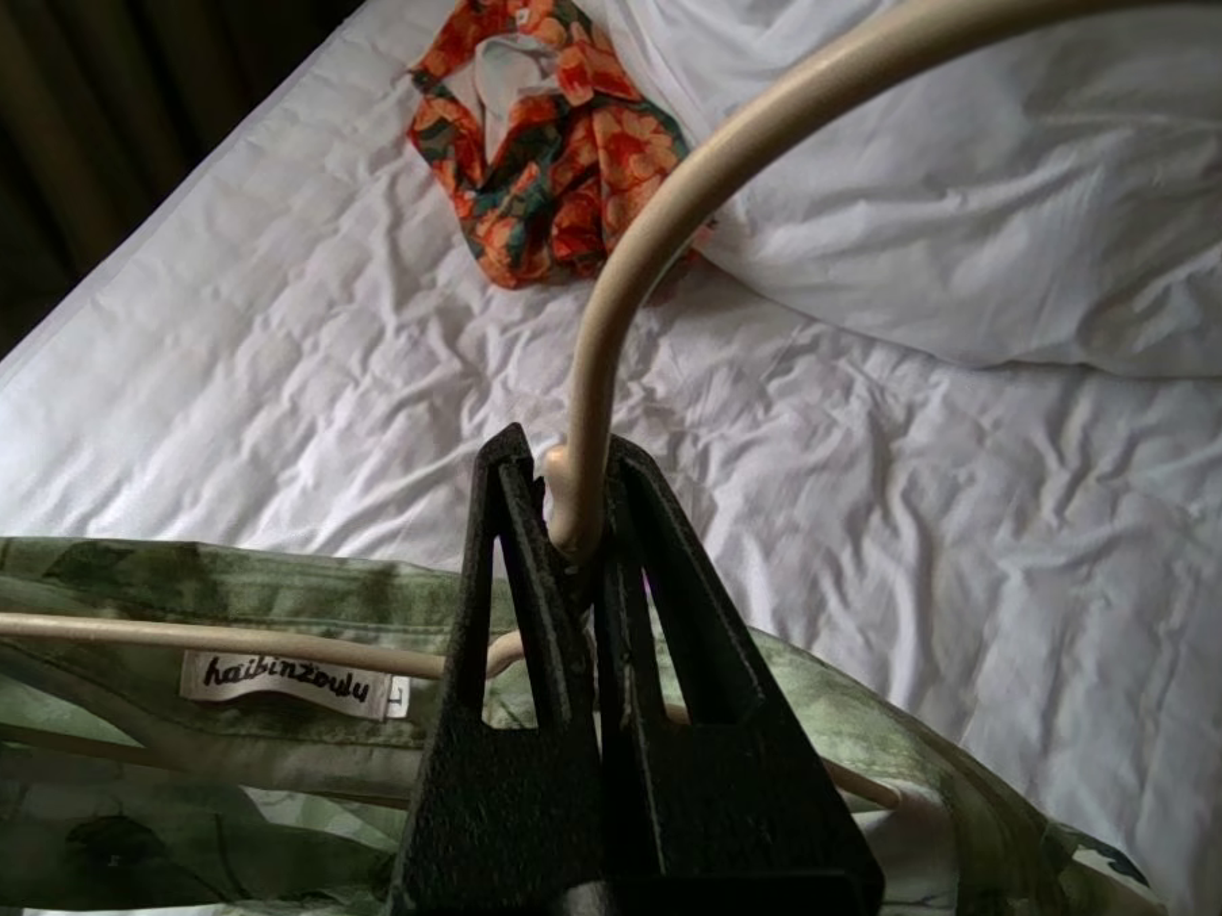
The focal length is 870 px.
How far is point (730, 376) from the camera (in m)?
0.854
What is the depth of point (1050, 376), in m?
0.831
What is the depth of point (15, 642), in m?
0.172
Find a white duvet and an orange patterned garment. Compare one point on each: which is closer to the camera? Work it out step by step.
White duvet: at (1018, 532), depth ≈ 76.3 cm
Orange patterned garment: at (548, 146), depth ≈ 85.3 cm
Compare the depths: 76.3 < 85.3
Closer to the camera: white duvet
